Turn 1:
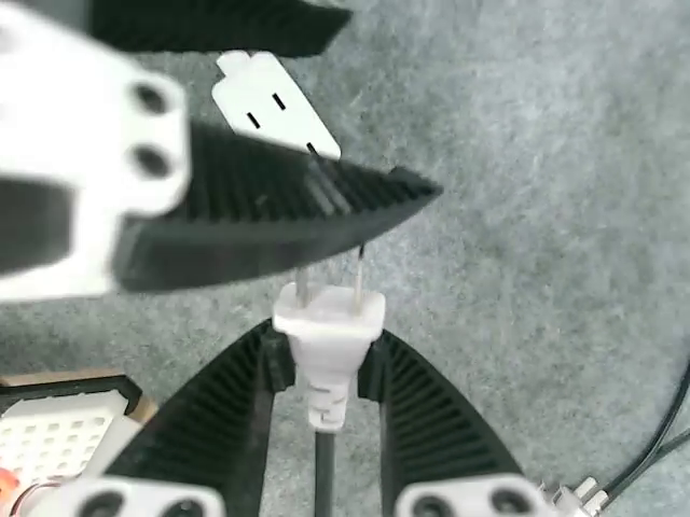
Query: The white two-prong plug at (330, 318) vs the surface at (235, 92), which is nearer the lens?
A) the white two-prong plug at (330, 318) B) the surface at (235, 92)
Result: A
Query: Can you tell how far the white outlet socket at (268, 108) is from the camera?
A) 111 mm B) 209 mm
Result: B
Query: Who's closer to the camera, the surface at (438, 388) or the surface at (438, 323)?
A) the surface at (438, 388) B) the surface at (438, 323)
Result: A
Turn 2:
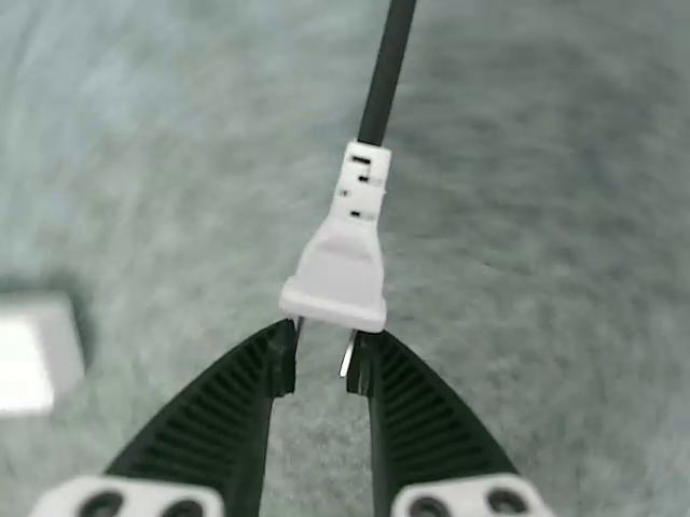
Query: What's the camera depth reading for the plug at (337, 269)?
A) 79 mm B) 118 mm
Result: B
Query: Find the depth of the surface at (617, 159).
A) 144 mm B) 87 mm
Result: A
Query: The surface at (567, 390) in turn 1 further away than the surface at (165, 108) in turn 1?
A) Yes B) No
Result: A
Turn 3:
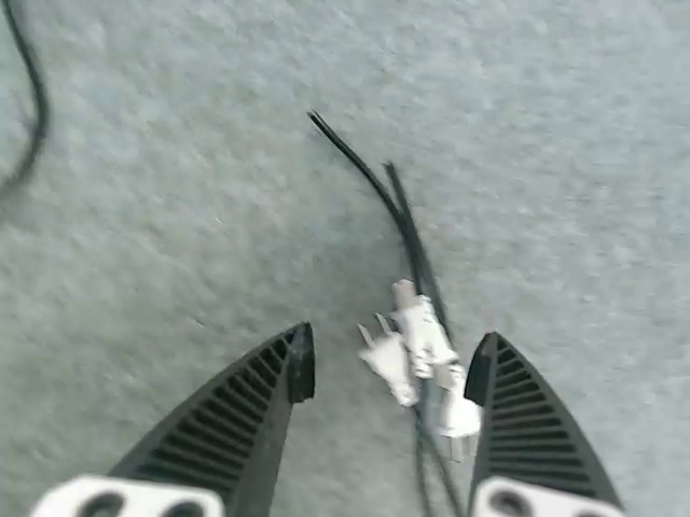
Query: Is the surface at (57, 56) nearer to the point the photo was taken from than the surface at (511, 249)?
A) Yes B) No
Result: A
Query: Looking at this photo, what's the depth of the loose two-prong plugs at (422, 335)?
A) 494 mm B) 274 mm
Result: B
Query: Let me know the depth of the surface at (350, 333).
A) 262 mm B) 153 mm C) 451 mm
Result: A
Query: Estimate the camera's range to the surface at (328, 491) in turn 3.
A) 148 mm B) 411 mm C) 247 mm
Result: C
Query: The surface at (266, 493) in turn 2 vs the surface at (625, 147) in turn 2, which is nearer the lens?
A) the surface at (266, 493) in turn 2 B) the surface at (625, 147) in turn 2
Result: B
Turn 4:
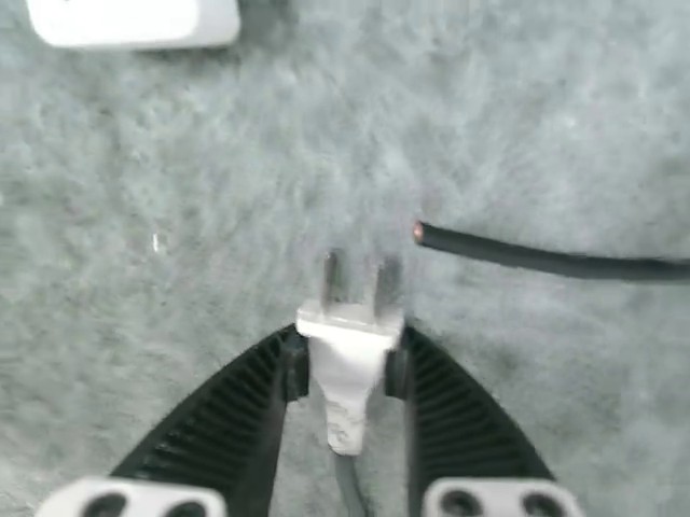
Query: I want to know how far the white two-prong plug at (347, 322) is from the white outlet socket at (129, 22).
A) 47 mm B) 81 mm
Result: B
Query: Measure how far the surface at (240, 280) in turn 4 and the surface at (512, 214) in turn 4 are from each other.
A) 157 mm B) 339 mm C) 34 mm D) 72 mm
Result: D
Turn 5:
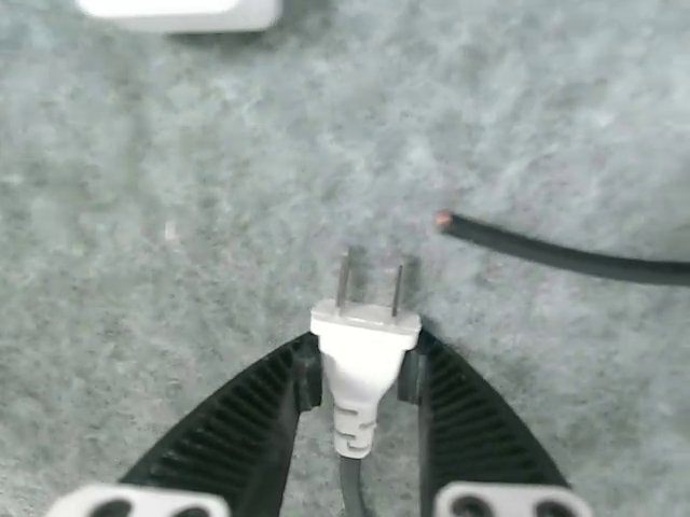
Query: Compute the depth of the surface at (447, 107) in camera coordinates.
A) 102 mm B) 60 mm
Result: A
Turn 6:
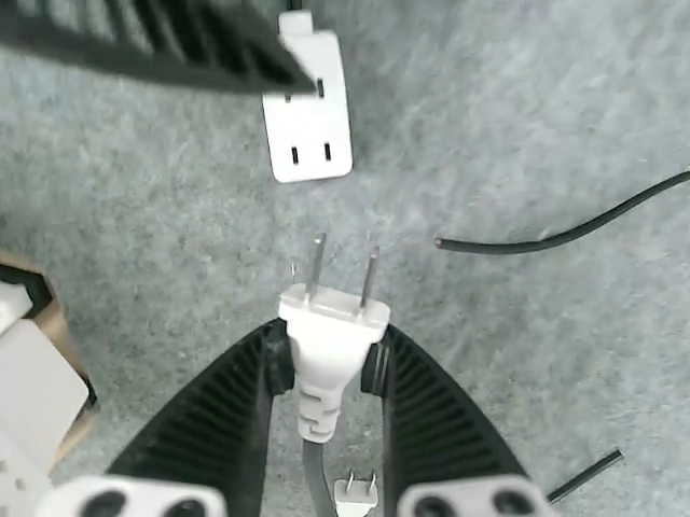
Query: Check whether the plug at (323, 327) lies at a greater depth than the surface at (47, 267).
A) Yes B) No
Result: B
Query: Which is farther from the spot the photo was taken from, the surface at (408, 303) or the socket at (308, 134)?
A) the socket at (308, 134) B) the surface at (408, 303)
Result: B
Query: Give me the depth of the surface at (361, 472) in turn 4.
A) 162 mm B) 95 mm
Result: A
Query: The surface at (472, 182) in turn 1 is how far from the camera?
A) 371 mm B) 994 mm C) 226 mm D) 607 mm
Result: C
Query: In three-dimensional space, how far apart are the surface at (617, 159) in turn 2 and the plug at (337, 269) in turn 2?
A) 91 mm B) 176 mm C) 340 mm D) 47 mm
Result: A
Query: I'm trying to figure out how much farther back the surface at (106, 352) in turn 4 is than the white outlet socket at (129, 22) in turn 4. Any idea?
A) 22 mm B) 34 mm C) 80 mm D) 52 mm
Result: D
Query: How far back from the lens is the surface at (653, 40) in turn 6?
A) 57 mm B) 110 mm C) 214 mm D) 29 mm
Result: C
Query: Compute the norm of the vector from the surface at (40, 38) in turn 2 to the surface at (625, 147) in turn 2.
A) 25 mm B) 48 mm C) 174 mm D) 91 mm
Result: C
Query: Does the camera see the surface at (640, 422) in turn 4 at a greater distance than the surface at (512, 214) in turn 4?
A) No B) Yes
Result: B
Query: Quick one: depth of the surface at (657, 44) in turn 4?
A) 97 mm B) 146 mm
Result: A
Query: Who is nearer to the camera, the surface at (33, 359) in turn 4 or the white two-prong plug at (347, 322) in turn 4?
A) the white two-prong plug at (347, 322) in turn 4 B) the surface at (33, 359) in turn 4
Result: A
